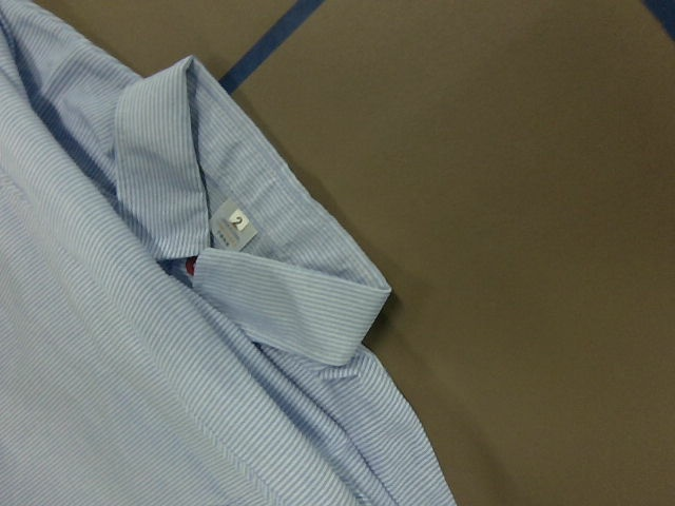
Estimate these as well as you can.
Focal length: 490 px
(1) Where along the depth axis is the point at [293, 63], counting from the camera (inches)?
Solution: roughly 9.8 inches
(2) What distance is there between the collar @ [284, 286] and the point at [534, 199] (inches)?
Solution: roughly 5.1 inches
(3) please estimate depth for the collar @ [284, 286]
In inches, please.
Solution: roughly 10.1 inches
